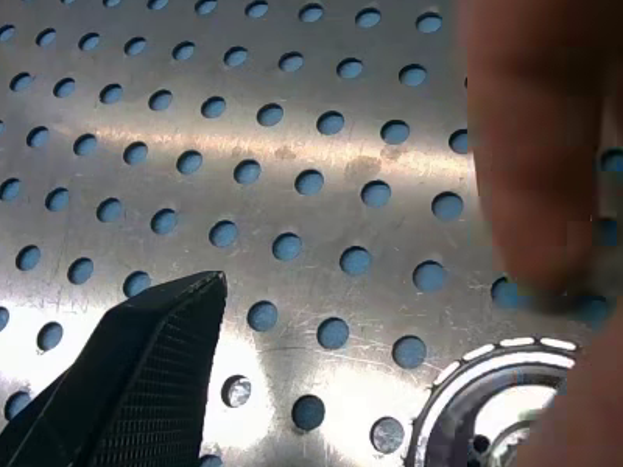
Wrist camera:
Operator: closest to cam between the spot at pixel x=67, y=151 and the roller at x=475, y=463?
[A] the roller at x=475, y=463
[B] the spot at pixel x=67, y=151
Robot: A
